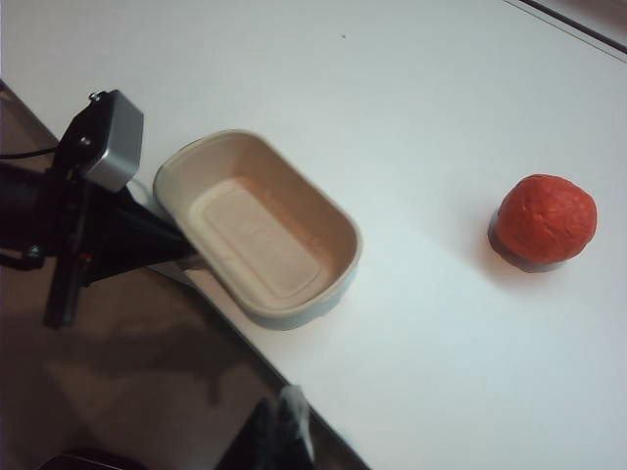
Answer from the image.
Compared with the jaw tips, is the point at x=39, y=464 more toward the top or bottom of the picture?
Bottom.
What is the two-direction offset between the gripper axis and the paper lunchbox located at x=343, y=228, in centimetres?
2.4 centimetres to the right, 11.5 centimetres down.
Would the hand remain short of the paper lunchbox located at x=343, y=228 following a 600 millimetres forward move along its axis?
no
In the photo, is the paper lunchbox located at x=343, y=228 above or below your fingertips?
Above.
